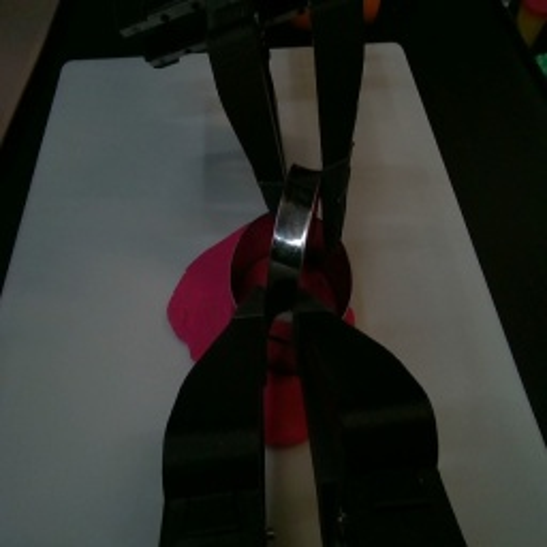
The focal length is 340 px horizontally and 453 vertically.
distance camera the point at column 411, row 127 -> 23.6 cm.
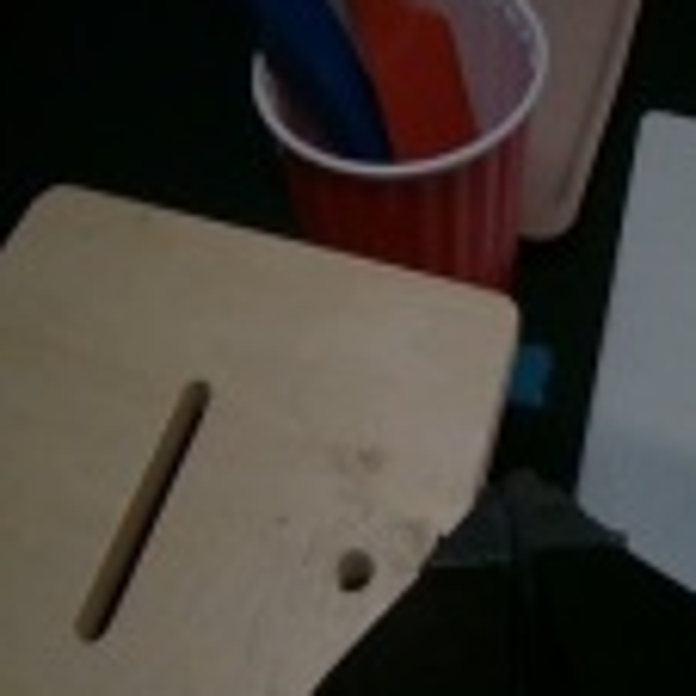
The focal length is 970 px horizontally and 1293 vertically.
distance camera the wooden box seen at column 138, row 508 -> 22.2 cm.
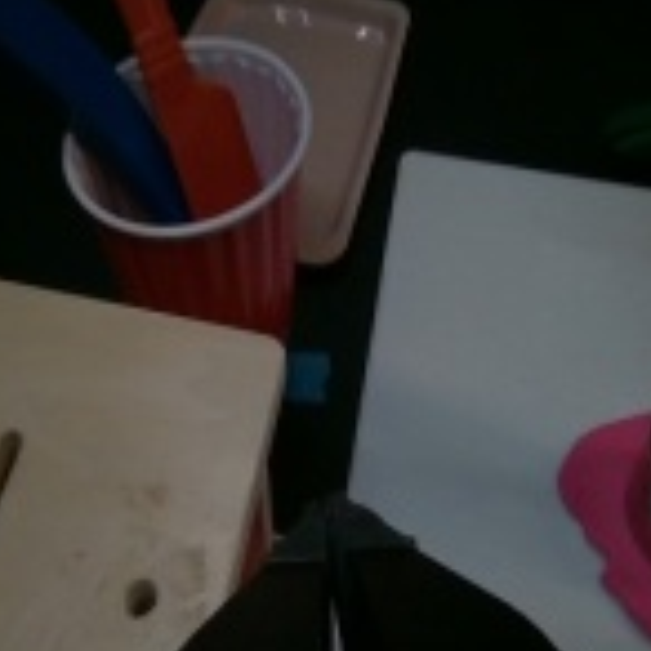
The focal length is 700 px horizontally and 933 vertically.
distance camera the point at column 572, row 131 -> 42.1 cm.
